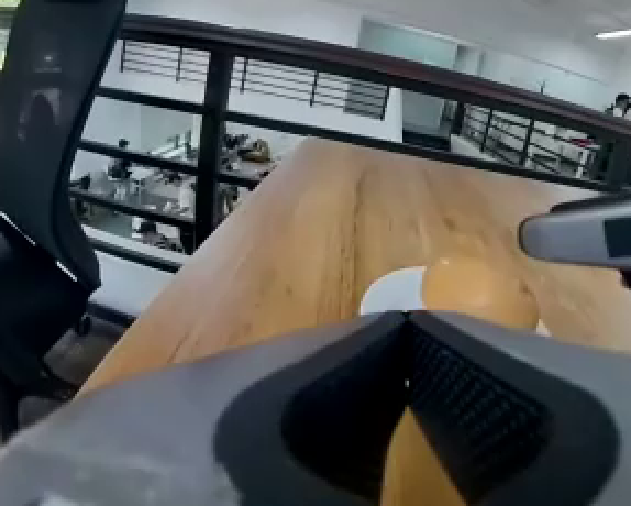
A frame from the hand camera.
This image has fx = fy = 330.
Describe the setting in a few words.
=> An office overlooking a lower floor
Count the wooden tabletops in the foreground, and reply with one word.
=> One
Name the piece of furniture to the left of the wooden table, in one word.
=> Chair
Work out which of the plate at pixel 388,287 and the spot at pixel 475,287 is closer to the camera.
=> the spot at pixel 475,287
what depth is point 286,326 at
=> 25.5 centimeters
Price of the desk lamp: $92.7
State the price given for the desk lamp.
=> $92.7
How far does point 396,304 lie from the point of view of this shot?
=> 27.1 centimeters
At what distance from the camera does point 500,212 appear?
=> 50.1 centimeters
